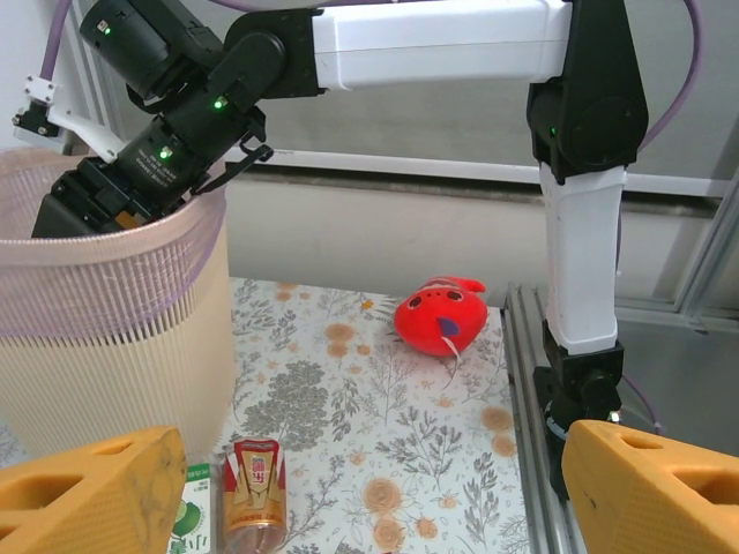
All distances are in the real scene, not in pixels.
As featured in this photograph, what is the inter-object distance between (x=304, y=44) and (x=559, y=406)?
1.501ft

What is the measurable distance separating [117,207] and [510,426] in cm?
49.1

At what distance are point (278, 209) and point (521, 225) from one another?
466 mm

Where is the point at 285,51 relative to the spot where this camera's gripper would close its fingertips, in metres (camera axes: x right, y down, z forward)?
(-0.057, -0.194, 0.225)

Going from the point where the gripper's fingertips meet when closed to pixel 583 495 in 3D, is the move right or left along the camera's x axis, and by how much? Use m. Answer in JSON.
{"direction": "right", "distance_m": 0.040}

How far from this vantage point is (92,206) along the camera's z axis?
337 millimetres

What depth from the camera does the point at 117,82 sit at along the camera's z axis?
794 millimetres

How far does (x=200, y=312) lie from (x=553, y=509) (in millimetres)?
411

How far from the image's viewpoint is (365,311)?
76.4 centimetres

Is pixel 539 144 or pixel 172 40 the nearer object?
pixel 172 40

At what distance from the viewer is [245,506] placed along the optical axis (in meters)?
0.404

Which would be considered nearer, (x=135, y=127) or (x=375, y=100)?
(x=375, y=100)

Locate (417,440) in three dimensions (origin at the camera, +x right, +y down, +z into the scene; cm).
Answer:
(6.3, 19.4, 53.8)

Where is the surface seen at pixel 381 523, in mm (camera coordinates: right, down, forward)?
(17, 246, 451)

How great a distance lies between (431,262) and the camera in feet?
2.965

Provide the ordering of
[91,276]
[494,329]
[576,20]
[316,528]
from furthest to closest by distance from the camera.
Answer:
[494,329], [316,528], [91,276], [576,20]

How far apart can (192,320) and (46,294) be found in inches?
4.63

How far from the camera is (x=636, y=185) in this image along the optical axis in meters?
0.743

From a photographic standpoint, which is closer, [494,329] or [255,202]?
[494,329]

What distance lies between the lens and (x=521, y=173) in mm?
771

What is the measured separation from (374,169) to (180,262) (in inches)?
19.56

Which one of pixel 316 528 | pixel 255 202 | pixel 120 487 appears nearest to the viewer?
pixel 120 487

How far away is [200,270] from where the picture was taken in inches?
16.18

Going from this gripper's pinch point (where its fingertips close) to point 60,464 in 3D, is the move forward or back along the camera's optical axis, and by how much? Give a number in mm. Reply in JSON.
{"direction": "back", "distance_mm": 20}

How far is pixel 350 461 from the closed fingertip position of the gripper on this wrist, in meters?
0.454

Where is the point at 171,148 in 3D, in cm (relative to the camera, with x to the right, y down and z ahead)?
(-14.7, -9.8, 34.5)

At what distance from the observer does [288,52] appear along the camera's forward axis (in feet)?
1.048
